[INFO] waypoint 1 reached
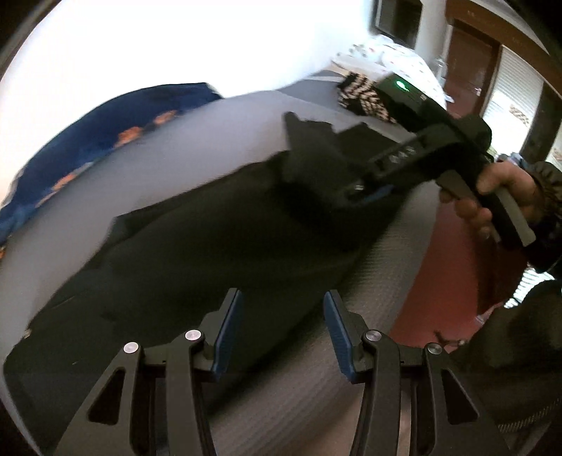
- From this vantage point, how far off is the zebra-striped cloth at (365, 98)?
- 588 millimetres
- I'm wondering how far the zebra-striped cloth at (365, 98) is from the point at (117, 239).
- 782 millimetres
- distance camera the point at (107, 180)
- 293 millimetres
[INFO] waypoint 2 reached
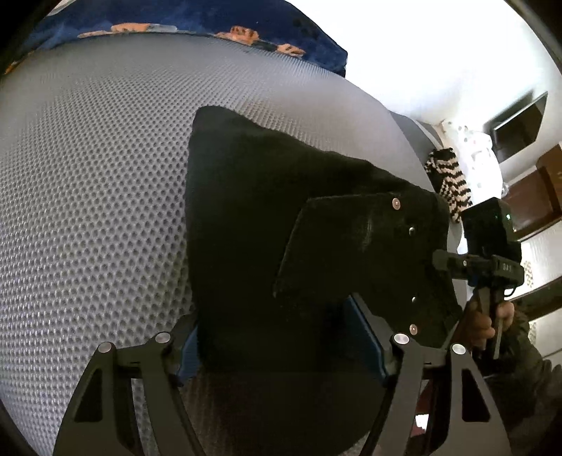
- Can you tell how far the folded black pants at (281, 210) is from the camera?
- 134 millimetres
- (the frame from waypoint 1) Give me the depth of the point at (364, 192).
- 186 millimetres
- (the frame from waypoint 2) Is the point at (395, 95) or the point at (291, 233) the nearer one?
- the point at (291, 233)
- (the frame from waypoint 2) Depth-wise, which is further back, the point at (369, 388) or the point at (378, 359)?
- the point at (369, 388)
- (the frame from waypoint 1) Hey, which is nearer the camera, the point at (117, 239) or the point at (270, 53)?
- the point at (117, 239)
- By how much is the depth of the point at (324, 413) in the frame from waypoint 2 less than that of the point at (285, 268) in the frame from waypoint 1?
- 115 millimetres
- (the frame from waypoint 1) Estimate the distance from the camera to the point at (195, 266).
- 206 millimetres
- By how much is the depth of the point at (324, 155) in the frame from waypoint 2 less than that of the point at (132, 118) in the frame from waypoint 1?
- 173 millimetres
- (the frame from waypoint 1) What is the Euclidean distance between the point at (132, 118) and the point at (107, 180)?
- 152 millimetres
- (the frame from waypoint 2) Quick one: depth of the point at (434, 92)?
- 483 millimetres
